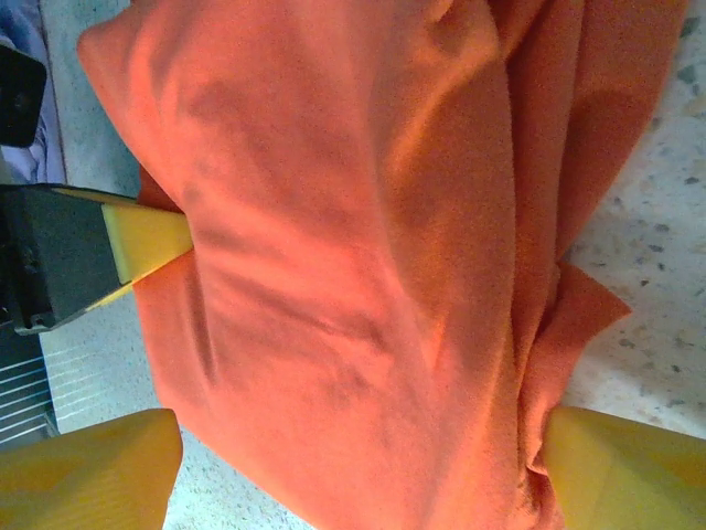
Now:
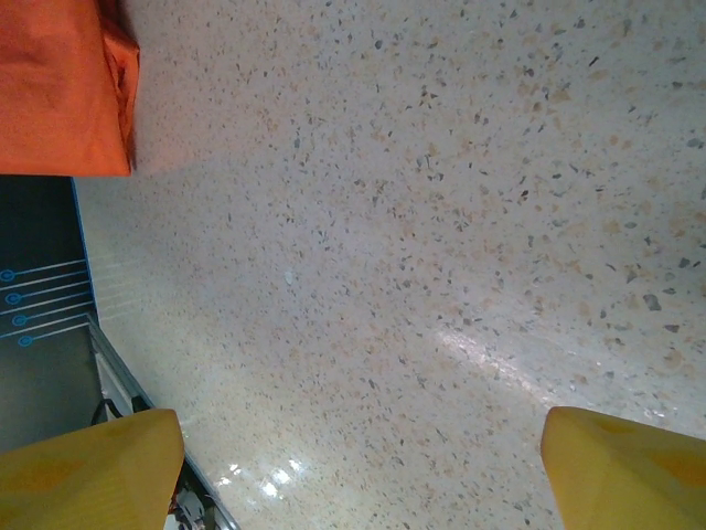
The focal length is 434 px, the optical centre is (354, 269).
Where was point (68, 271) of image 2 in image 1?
[26, 370]
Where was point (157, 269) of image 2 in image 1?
[115, 381]
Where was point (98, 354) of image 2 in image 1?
hidden
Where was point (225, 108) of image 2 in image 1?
hidden
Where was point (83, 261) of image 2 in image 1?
[40, 358]
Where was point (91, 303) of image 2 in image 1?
[48, 401]
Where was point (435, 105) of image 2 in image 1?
hidden
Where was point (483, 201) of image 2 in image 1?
hidden
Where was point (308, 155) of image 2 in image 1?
hidden
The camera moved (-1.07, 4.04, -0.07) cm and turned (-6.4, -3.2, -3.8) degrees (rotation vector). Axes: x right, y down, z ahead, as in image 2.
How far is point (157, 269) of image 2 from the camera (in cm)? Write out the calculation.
In image 1: (115, 381)
Lens distortion: small
With the camera's turn undone = (115, 381) rotated by (6.4, 3.2, 3.8) degrees = (145, 314)
Disparity in y = 314 - 269 = 45 px
Pixels from centre = 314 - 269 = 45 px
Depth = (focal length · move down - pixels from centre · move ahead) / disparity = (434 · 4.04 - 45 · (-0.07)) / 45 = (1753.36 - (-3.15)) / 45 = 1756.51 / 45 = 39.0 cm
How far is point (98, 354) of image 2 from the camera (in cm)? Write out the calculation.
In image 1: hidden, so can't triangulate
Estimated depth ≈ 68.6 cm
